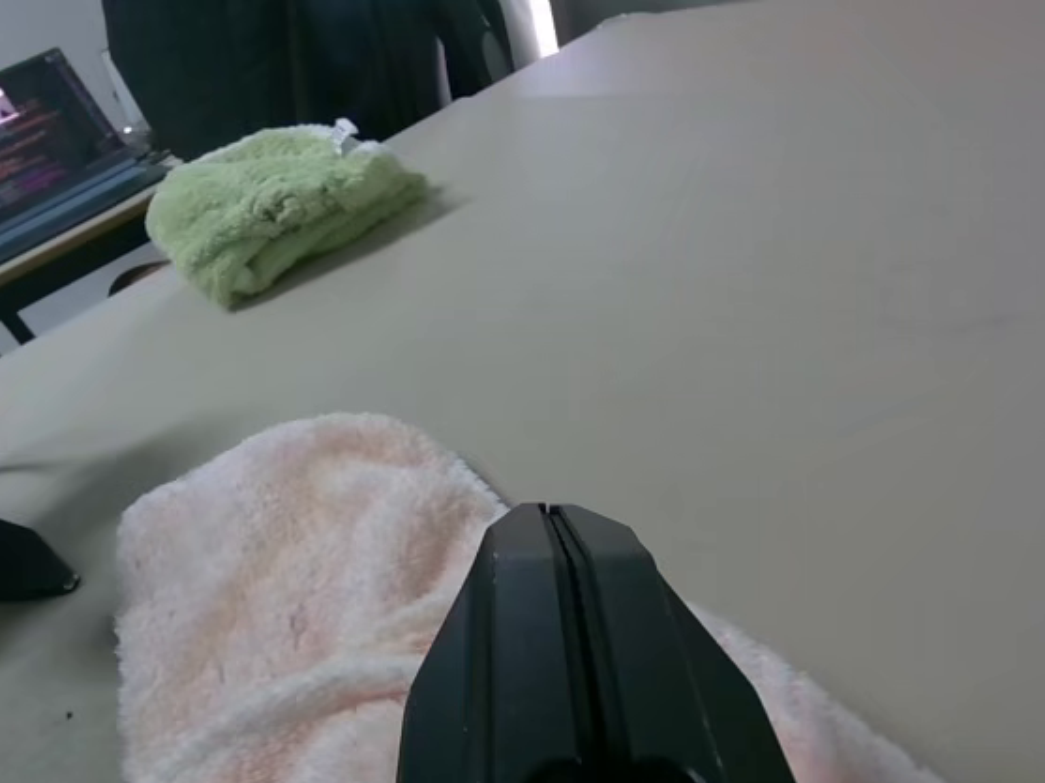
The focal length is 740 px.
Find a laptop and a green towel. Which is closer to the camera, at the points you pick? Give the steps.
Laptop: pixel (17, 162), depth ≈ 118.6 cm
Green towel: pixel (282, 209), depth ≈ 40.8 cm
Comparison: 40.8 < 118.6
Answer: green towel
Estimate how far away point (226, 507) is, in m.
0.22
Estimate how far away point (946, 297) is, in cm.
21.9
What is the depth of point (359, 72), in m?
0.81
